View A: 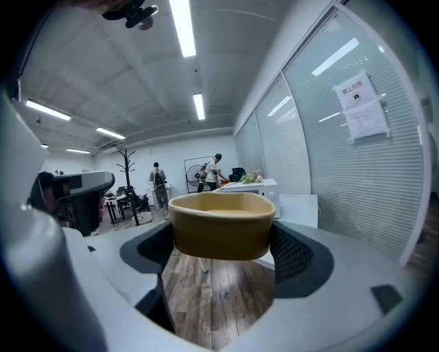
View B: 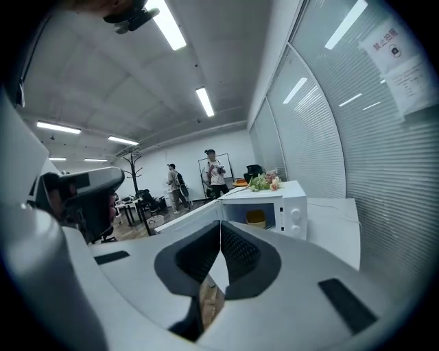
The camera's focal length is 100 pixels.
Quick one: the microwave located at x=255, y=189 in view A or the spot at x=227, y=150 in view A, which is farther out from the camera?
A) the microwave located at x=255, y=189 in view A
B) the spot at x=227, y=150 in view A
B)
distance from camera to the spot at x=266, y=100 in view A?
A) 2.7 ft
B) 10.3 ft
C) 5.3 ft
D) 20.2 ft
C)
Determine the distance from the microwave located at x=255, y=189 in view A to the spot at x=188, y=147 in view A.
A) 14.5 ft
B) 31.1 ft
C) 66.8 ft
A)
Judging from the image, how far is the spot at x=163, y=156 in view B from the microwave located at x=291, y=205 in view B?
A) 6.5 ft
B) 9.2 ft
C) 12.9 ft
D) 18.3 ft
D)
